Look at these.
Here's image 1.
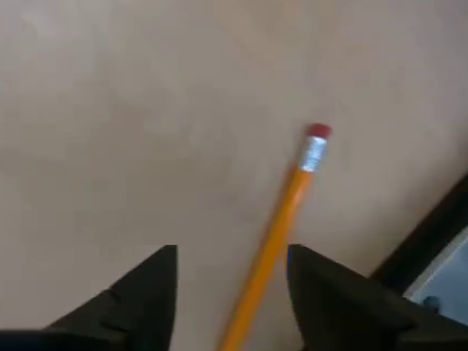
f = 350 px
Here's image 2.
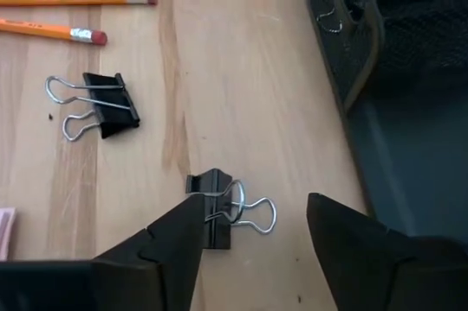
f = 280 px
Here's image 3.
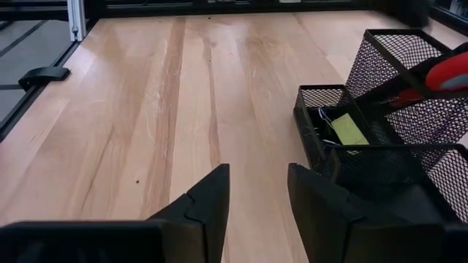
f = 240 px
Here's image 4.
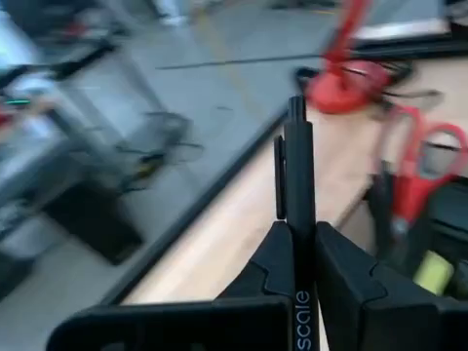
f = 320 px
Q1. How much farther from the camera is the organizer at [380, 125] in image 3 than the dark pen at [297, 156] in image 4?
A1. 12.5 centimeters

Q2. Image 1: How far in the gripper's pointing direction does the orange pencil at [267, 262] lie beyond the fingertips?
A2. 4.0 centimeters

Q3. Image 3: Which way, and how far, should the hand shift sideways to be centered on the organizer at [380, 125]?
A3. 13.1 centimeters right

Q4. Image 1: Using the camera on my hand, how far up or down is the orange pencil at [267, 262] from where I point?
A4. 2.6 centimeters down

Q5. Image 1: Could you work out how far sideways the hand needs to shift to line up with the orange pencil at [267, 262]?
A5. 2.0 centimeters right

